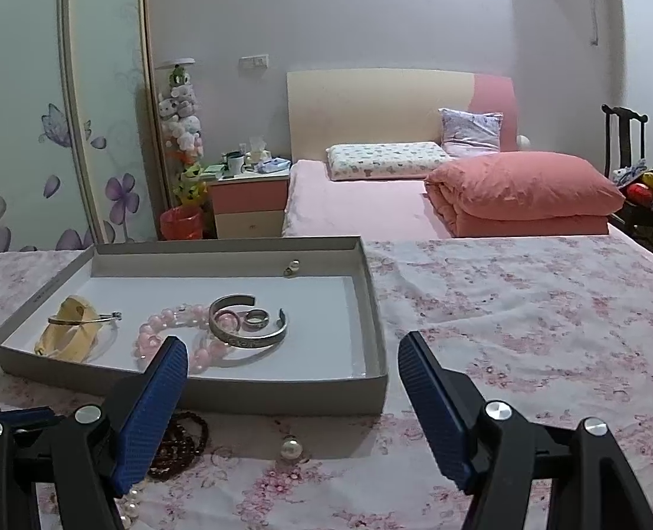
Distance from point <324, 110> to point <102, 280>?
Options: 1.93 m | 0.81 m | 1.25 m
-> 1.93 m
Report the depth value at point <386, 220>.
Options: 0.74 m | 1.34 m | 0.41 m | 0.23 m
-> 1.34 m
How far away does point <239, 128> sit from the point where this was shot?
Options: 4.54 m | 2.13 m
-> 2.13 m
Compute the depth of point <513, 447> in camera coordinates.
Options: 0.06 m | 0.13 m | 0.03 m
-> 0.06 m
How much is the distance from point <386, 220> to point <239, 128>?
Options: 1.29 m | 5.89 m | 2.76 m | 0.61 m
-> 1.29 m
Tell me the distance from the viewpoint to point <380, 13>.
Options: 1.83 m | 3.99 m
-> 1.83 m
